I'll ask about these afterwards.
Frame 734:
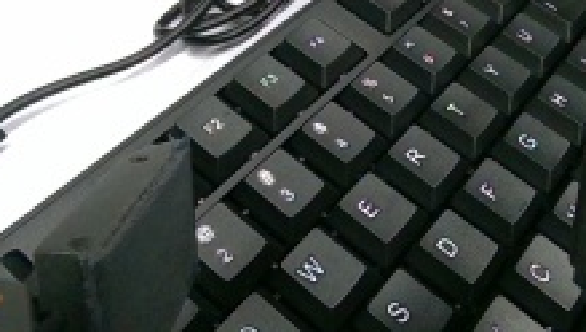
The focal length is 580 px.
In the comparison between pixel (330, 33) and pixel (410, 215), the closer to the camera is pixel (410, 215).
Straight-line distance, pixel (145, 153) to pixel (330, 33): 0.08 m.
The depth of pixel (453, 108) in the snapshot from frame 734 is 0.15 m.
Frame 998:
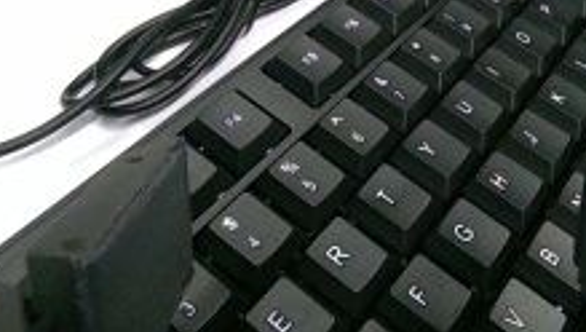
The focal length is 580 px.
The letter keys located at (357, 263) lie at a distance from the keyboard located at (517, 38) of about 0.09 m.
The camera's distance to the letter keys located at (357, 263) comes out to 0.12 m.
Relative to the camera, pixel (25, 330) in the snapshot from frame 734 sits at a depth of 0.06 m.
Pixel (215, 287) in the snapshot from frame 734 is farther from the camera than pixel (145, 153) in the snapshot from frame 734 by 0.03 m.
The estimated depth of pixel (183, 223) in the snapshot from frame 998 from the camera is 0.09 m.
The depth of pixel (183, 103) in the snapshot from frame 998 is 0.17 m.
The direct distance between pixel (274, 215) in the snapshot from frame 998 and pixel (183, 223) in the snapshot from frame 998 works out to 0.04 m.
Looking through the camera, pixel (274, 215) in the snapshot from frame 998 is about 0.13 m away.
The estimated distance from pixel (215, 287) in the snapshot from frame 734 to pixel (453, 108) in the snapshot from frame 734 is 0.07 m.
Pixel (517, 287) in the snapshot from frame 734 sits 0.12 m from the camera.
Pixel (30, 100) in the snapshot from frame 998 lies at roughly 0.17 m from the camera.
